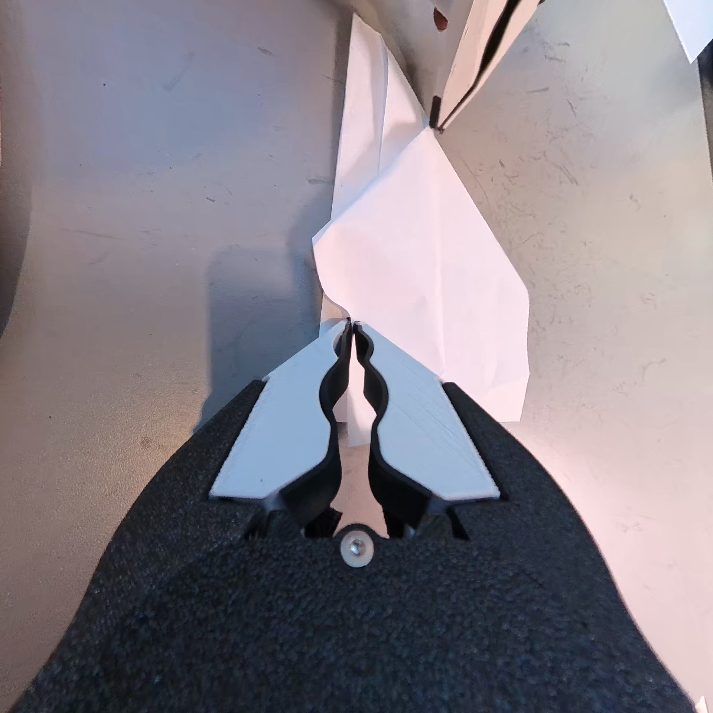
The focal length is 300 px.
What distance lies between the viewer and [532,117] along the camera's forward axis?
22.1cm

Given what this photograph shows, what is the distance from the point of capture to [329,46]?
161mm

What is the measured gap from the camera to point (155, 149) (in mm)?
127

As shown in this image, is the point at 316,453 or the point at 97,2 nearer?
the point at 316,453

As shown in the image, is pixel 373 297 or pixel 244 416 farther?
pixel 373 297

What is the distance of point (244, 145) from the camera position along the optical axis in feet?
0.463

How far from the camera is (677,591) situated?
0.829 feet

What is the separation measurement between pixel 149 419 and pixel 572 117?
355mm

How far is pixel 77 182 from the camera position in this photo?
0.116 meters

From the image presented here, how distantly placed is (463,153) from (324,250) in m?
0.123

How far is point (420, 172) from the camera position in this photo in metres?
0.179

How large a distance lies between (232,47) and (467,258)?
0.529 feet

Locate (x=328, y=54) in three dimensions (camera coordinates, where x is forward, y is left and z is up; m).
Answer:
(0.161, 0.015, 0.162)

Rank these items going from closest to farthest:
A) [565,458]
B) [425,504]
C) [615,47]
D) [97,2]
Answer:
[425,504] → [97,2] → [565,458] → [615,47]

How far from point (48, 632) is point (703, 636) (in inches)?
18.36

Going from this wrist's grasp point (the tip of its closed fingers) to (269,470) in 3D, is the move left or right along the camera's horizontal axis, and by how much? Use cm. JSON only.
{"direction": "left", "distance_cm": 2.0}

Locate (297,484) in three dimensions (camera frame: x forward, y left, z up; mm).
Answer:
(66, 13, -28)

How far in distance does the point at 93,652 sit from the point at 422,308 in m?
0.166

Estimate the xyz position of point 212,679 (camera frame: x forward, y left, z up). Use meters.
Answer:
(0.039, 0.019, -0.042)

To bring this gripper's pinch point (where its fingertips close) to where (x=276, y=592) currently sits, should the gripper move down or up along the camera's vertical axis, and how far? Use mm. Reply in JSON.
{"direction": "down", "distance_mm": 51}

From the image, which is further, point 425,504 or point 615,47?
point 615,47

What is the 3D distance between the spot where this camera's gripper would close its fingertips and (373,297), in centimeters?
2.2

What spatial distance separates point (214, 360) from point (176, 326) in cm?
2.0

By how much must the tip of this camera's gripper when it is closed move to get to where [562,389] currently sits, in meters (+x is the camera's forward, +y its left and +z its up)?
(0.062, -0.148, -0.038)

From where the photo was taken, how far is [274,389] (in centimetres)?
9.4

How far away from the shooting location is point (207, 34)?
0.138 metres

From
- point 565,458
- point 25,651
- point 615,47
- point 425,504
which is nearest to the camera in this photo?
point 425,504
